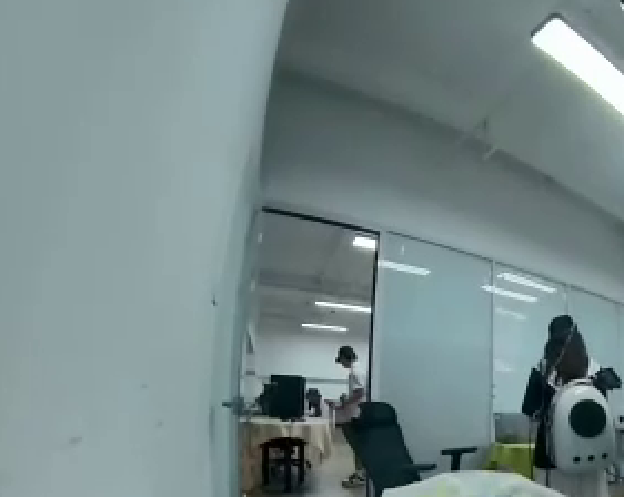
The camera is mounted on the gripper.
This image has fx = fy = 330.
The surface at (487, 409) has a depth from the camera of 2.2 m.
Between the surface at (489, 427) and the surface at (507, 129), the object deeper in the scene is the surface at (507, 129).
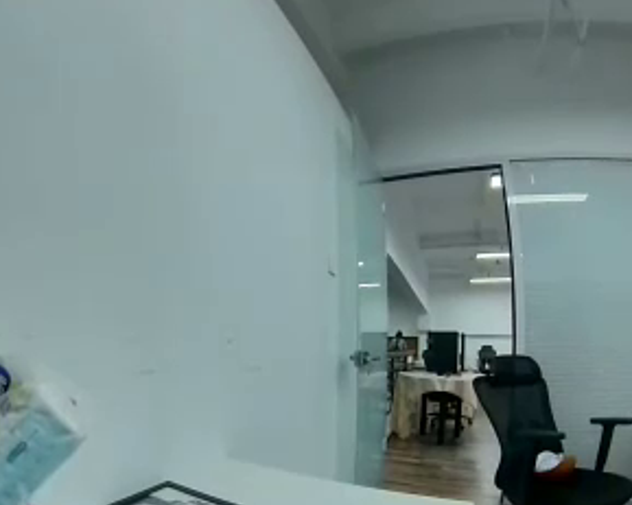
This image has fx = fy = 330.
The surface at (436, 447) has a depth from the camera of 2.9 m.
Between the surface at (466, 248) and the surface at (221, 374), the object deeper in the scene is the surface at (466, 248).
